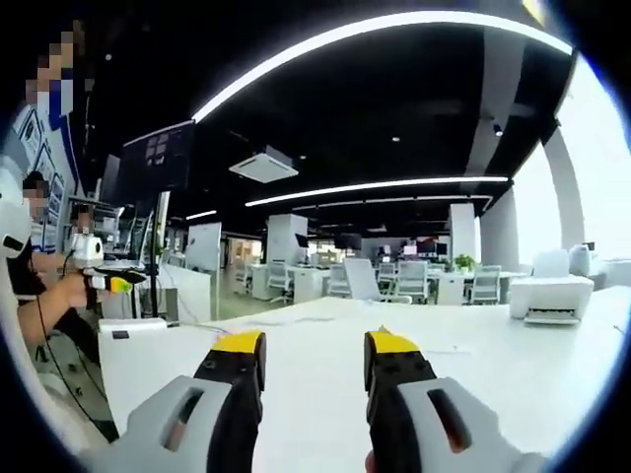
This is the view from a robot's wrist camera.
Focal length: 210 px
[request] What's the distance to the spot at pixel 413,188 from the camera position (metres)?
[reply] The picture puts the spot at pixel 413,188 at a depth of 4.32 m.
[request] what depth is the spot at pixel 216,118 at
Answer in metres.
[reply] The range from the camera to the spot at pixel 216,118 is 2.27 m.
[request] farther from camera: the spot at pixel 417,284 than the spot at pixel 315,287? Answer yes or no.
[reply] no
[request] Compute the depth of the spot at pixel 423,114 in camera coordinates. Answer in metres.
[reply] The spot at pixel 423,114 is at a depth of 2.05 m.
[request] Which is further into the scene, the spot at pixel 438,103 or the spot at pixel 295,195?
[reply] As for the spot at pixel 438,103 and the spot at pixel 295,195, the farther away is the spot at pixel 295,195.
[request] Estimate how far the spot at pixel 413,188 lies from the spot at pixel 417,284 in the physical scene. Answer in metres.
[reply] The real-world distance between the spot at pixel 417,284 and the spot at pixel 413,188 is approximately 2.55 m.
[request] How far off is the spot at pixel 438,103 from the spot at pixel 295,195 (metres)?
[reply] The vector from the spot at pixel 295,195 to the spot at pixel 438,103 has a length of 3.49 m.
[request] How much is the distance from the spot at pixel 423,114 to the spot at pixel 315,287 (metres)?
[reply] The real-world distance between the spot at pixel 423,114 and the spot at pixel 315,287 is approximately 3.35 m.
